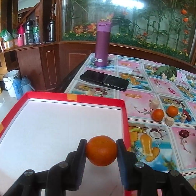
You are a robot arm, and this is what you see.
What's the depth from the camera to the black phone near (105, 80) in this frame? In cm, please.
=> Approximately 40.9cm
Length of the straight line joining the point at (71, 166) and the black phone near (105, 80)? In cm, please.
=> Approximately 35.6cm
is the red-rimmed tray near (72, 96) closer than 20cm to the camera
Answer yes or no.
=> No
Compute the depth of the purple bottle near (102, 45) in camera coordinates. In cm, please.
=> Approximately 49.8cm
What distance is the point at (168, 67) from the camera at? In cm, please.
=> Approximately 53.2cm
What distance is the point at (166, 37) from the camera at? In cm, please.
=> Approximately 117.6cm
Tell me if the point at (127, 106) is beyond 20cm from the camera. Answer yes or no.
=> Yes
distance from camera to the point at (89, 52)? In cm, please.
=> Approximately 135.3cm
